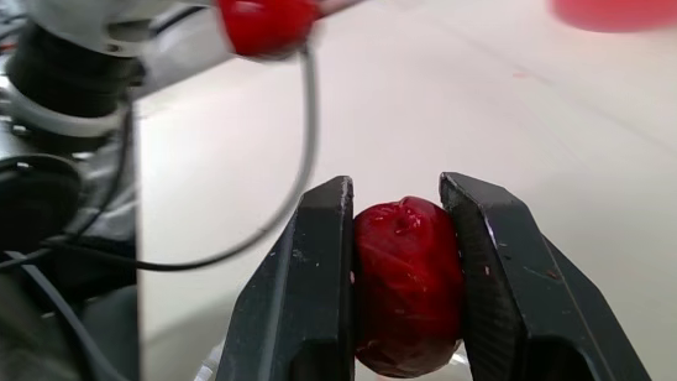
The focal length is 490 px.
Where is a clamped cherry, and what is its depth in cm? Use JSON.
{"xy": [408, 288], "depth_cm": 7.4}
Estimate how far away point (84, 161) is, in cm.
26.9
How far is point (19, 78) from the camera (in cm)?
23.4
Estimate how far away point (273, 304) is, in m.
0.061
